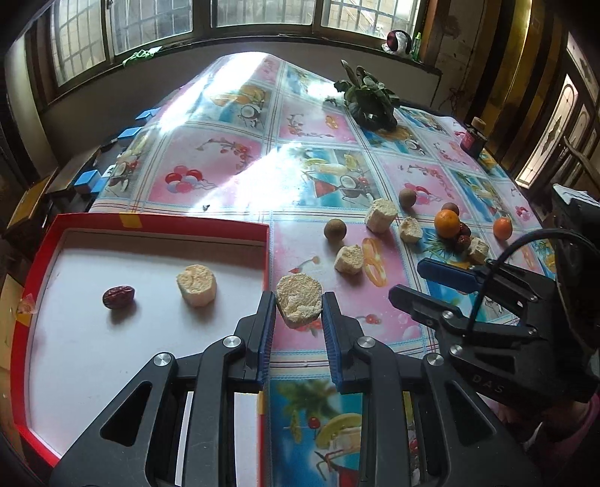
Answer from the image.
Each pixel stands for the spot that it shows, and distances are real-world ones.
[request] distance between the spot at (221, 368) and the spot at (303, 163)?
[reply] 0.270 m.
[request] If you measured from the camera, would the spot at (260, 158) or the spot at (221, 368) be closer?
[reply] The spot at (221, 368).
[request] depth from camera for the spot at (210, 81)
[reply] 0.321 m.
